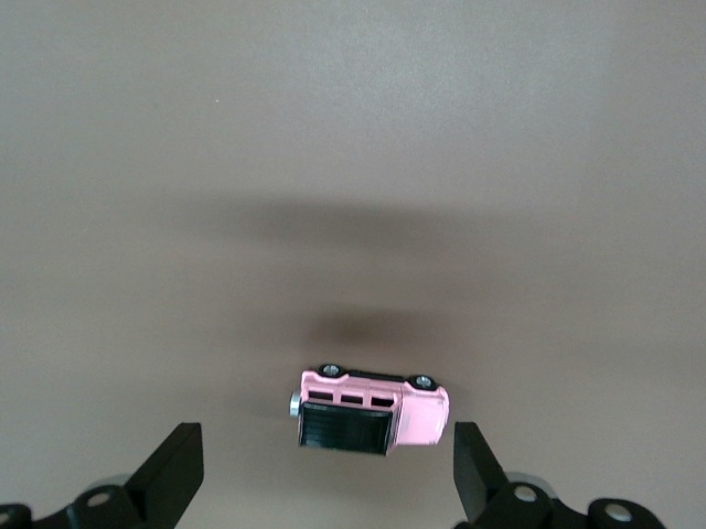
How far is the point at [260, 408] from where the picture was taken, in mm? 388
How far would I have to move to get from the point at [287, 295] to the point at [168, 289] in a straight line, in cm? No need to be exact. 10
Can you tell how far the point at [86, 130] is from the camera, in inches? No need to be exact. 13
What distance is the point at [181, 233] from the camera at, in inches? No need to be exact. 13
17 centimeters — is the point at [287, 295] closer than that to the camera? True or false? False
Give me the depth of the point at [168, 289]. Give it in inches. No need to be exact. 14
